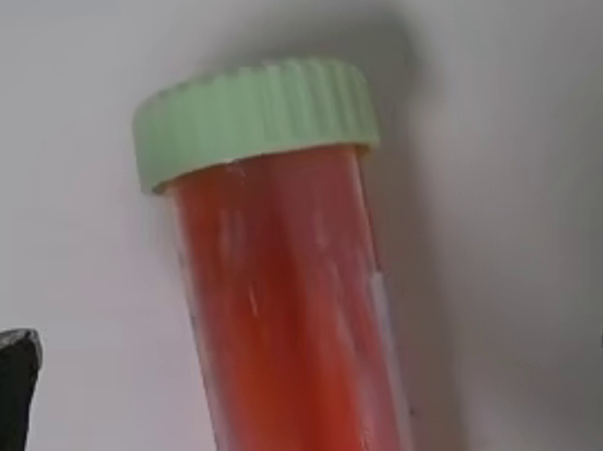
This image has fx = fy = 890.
What's the depth of the point at (316, 411) in this frame (inches)? Answer in a sentence.
=> The point at (316, 411) is at a depth of 4.6 in.
Along the viewing direction, how far away is the point at (534, 177) (inches)? Answer in a sentence.
=> In this image, the depth of the point at (534, 177) is roughly 5.4 in.
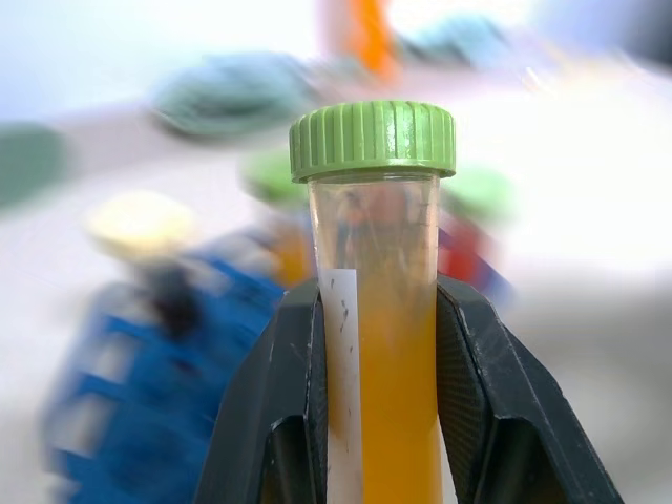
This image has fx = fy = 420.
What's the depth of the yellow test tube located at (384, 315) in this frame (inches)? Answer in a sentence.
=> The yellow test tube located at (384, 315) is at a depth of 3.1 in.
Along the viewing direction, how far away is the point at (416, 181) (inches)? Answer in a sentence.
=> In this image, the depth of the point at (416, 181) is roughly 3.1 in.
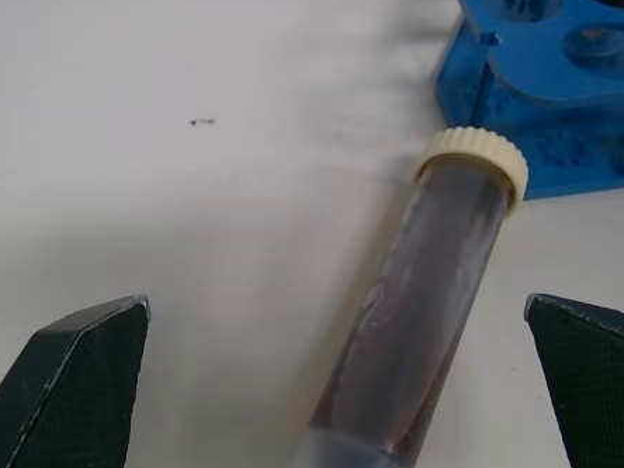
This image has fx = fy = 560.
What's the depth of the tube located at (405, 347) in this frame (inches)? Answer in a sentence.
=> The tube located at (405, 347) is at a depth of 5.3 in.
Along the viewing direction, how far away is the point at (263, 465) (inches)? Answer in a sentence.
=> In this image, the depth of the point at (263, 465) is roughly 5.4 in.
